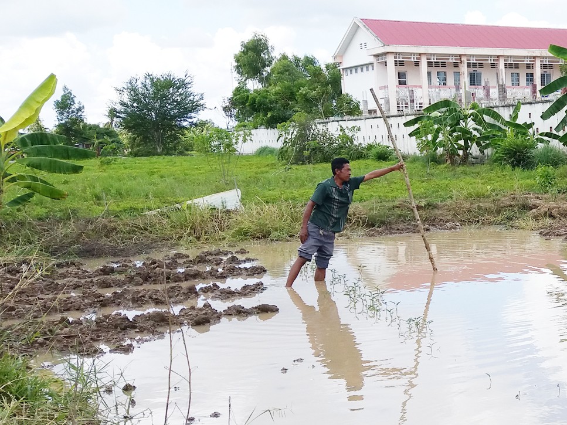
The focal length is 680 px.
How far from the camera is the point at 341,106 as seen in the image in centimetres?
3275

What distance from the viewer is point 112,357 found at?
18.4 feet

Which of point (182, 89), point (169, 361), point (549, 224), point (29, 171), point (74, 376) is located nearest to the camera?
point (74, 376)

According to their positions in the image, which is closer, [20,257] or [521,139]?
[20,257]

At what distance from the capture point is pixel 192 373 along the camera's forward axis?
516 cm

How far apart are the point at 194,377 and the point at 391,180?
36.0 feet

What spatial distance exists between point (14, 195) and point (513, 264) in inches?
423

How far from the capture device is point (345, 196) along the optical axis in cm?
763

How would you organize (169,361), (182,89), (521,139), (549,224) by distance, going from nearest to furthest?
(169,361) → (549,224) → (521,139) → (182,89)

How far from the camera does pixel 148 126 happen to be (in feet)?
130

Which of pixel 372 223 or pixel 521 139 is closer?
pixel 372 223

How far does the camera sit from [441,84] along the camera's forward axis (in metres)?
32.1

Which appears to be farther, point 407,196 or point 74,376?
point 407,196

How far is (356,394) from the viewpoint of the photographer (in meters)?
4.60

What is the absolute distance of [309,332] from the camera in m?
6.23

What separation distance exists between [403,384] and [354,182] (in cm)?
334

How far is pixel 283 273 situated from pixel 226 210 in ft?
11.4

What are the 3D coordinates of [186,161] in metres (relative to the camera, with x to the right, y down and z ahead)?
(-3.76, -1.98, 26.45)

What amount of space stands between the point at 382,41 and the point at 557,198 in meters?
19.6

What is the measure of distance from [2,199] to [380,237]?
6.11 metres

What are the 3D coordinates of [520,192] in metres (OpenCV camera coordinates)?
(4.38, -0.37, 12.53)

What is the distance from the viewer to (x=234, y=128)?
2269cm

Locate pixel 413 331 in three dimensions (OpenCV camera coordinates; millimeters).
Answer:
(1141, 1048, 5984)
